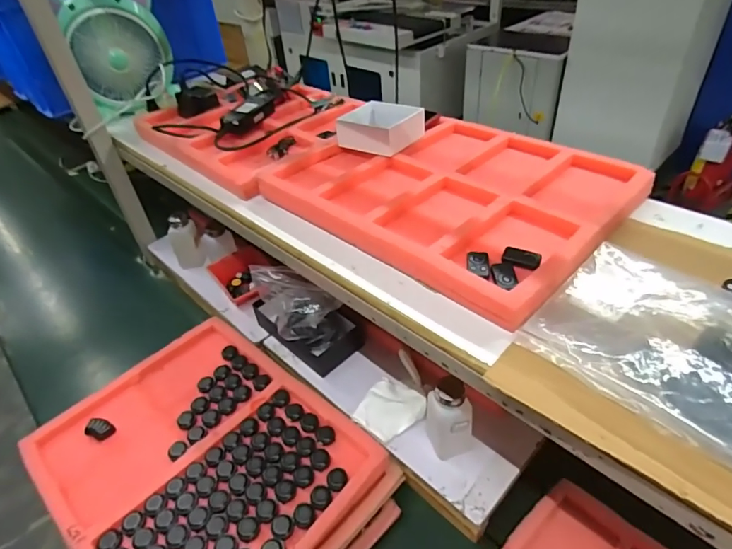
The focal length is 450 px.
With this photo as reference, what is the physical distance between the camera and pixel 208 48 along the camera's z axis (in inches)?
49.85

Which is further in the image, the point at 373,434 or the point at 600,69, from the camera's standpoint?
the point at 600,69

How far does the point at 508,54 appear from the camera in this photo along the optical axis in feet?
7.752

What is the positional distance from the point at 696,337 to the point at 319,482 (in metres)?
0.490

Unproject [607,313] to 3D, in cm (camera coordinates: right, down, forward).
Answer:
(25.5, 4.1, 47.6)

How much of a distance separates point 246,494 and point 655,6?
2.374 meters

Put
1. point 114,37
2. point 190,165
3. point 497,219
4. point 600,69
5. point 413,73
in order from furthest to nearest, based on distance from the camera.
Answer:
point 413,73 → point 600,69 → point 114,37 → point 190,165 → point 497,219

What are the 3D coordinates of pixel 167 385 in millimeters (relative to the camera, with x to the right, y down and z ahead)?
(-343, 192, 781)

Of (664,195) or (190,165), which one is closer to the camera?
(190,165)

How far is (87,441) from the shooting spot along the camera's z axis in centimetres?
70.4

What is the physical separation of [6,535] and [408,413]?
1.515 metres

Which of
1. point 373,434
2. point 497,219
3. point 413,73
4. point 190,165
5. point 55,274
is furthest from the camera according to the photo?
point 413,73

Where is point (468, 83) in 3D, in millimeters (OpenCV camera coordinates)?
(597, -1110, 2628)

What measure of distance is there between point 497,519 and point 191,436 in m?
0.476

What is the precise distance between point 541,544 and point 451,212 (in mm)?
462

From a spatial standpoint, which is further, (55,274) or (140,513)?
(55,274)

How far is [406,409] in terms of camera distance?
0.727m

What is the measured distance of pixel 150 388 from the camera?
77.9 centimetres

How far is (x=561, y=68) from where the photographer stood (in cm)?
229.9

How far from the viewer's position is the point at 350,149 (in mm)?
774

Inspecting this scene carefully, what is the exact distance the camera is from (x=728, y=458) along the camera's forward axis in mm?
337

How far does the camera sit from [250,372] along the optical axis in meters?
0.796

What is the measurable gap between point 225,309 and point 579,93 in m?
2.167
